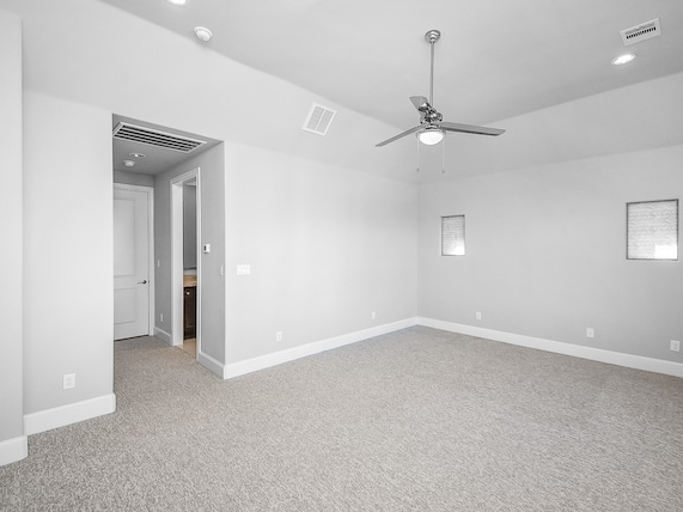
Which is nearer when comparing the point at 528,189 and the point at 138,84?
the point at 138,84

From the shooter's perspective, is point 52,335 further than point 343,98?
No

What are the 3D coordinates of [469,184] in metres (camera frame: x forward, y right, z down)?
(5.65, 2.12, -1.18)

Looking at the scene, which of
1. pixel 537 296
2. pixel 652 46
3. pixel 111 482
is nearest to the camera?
pixel 111 482

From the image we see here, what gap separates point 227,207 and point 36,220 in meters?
1.61

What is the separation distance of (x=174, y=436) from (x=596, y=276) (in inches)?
198

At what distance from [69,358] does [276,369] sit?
6.54ft

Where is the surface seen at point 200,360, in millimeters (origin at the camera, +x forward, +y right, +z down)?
(4360, -1753, 1305)

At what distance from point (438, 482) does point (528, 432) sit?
1.03m

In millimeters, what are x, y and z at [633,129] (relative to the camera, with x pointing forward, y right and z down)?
(3807, 3304, -1427)

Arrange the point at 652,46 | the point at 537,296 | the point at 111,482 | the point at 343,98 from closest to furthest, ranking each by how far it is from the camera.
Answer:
the point at 111,482, the point at 652,46, the point at 343,98, the point at 537,296

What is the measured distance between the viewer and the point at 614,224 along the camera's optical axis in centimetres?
424

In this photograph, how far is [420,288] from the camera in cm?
638

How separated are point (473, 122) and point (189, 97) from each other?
3.34m

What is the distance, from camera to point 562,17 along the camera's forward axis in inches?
96.5

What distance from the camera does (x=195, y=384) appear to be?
12.1ft

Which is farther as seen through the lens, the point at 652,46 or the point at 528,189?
the point at 528,189

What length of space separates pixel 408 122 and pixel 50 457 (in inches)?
186

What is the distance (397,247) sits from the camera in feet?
19.9

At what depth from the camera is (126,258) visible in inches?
217

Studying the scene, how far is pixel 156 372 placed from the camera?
4046 millimetres

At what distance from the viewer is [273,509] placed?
75.0 inches

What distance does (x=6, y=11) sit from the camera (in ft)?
7.54
